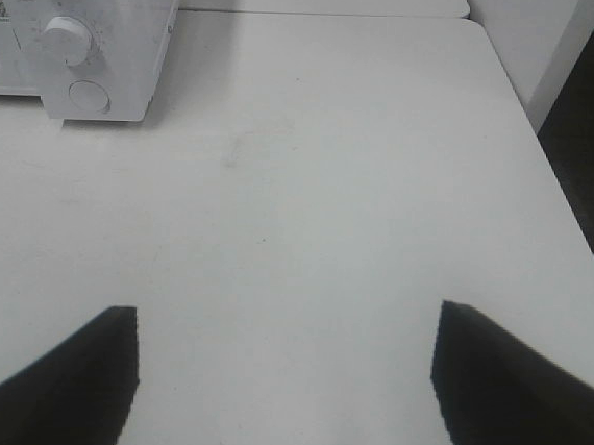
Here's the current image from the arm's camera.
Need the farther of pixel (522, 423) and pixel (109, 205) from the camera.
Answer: Pixel (109, 205)
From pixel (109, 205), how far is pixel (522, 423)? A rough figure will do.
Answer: 428 mm
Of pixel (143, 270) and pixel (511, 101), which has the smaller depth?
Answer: Pixel (143, 270)
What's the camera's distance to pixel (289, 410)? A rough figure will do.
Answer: 352 mm
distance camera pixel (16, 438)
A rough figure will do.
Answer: 68 mm
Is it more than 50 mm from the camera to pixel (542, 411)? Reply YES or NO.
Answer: YES
